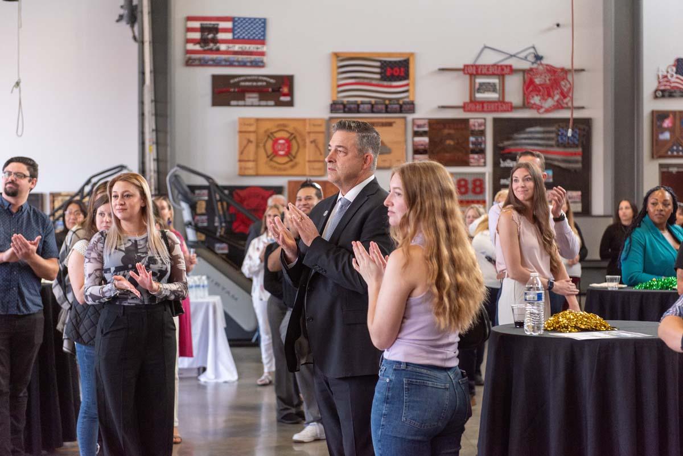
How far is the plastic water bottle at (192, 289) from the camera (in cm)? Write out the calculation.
Edge pixels: (193, 275), (191, 299)
True size ≈ 24.2 cm
Size in the image = sqrt((193 - 191)^2 + (299 - 275)^2) = 24 px
Focal length ≈ 770 px
Distance = focal length * true size / size in the image = 770 * 24.2 / 24 = 776.4 cm
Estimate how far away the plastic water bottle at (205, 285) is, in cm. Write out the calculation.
Edge pixels: (204, 275), (205, 297)
True size ≈ 22.0 cm
Size in the image = sqrt((205 - 204)^2 + (297 - 275)^2) = 22 px
Distance = focal length * true size / size in the image = 770 * 22.0 / 22 = 770.0 cm
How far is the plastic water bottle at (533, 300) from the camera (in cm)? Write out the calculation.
Edge pixels: (534, 272), (534, 334)
True size ≈ 27.7 cm
Size in the image = 334 - 272 = 62 px
Distance = focal length * true size / size in the image = 770 * 27.7 / 62 = 344.0 cm
